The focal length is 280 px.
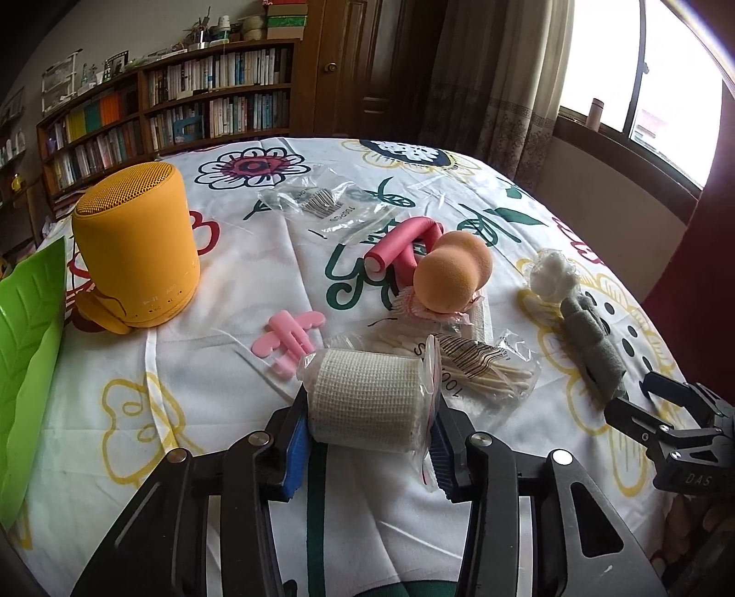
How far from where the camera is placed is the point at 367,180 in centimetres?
30.1

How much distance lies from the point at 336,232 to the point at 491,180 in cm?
33.3

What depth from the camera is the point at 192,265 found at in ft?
0.465

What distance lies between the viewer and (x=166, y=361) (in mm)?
123

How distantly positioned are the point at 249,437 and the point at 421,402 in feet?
0.188

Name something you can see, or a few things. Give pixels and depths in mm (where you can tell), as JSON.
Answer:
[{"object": "orange gourd-shaped makeup sponge", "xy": [448, 275], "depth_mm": 134}, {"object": "bright green leaf-shaped tray", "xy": [27, 358]}, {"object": "small pink plastic clip", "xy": [289, 337], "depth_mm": 143}, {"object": "bent pink foam hair roller", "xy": [399, 248], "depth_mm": 177}, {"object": "upright yellow cylindrical speaker", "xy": [135, 248], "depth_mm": 96}]

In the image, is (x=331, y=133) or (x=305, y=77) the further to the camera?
(x=331, y=133)

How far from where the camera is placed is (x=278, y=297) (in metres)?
0.165

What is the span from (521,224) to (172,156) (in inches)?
62.25

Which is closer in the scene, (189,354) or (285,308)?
(189,354)

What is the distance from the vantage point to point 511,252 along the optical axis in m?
0.243

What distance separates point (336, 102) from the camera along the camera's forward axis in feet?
4.346

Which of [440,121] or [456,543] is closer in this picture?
[456,543]

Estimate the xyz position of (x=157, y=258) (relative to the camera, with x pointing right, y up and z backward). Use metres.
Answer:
(-0.105, 0.026, -0.110)

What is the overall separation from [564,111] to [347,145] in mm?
1256

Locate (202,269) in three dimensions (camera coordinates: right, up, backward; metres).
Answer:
(-0.116, 0.029, -0.171)

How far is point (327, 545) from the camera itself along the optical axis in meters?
0.082

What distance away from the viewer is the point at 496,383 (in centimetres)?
13.0
